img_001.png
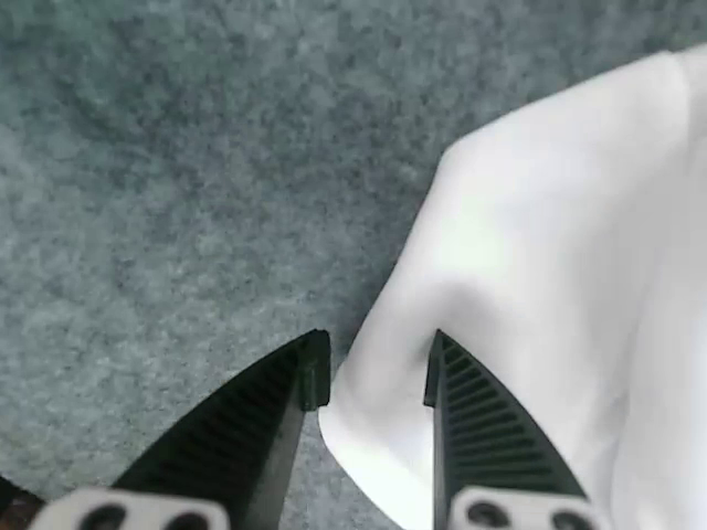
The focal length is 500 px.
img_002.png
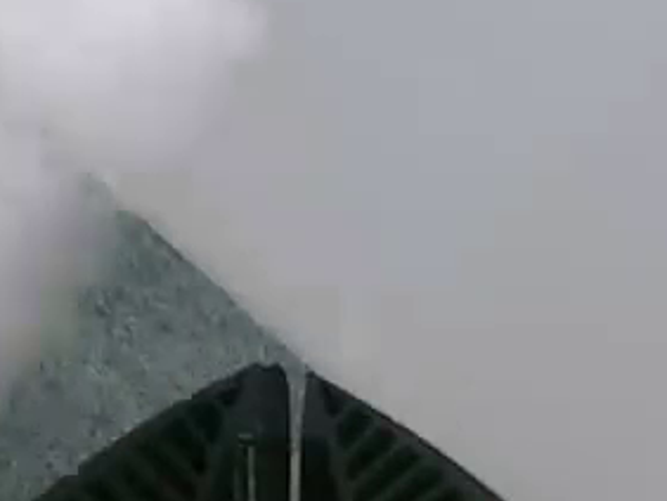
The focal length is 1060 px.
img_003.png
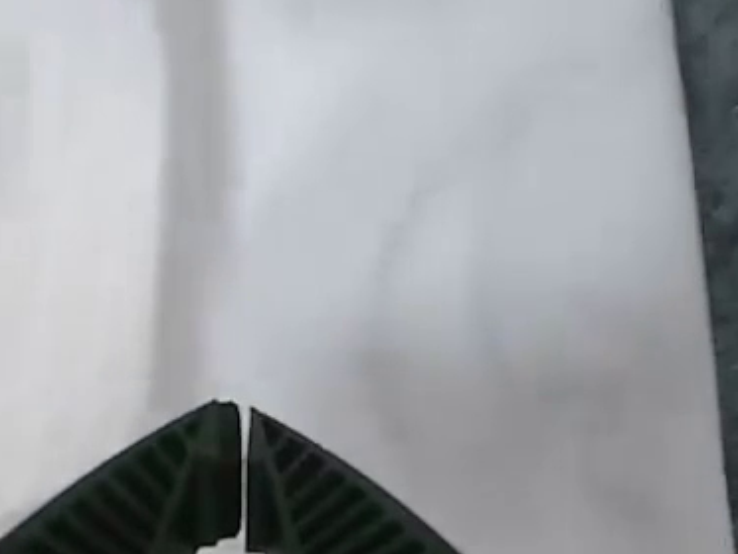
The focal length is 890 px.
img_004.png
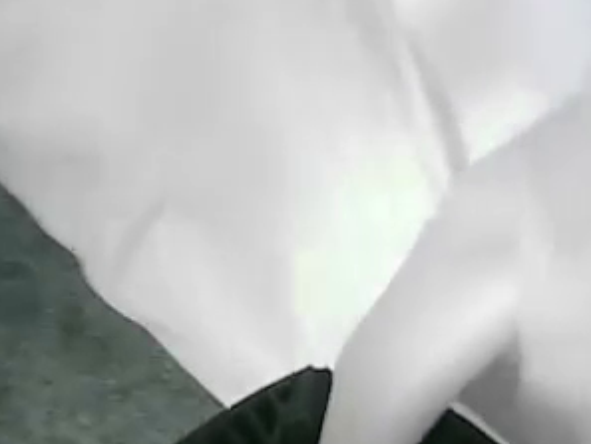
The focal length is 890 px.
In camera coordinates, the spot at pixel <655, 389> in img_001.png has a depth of 5 inches.
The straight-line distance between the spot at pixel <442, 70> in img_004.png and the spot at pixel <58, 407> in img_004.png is 4 inches.
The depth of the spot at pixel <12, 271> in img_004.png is 8 inches.
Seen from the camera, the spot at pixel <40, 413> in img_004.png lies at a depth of 8 inches.
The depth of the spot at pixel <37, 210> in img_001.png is 4 inches.
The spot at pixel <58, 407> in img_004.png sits 8 inches from the camera.
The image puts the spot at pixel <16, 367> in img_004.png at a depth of 8 inches.
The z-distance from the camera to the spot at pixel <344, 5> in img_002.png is 13 inches.
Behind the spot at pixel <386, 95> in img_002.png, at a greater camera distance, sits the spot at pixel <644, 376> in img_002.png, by 3 inches.
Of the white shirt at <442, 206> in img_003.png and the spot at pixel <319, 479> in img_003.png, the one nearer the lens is the spot at pixel <319, 479> in img_003.png.
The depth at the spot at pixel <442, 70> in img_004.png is 6 inches.
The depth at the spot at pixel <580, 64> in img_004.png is 6 inches.
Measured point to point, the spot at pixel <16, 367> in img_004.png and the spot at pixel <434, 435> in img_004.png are 4 inches apart.
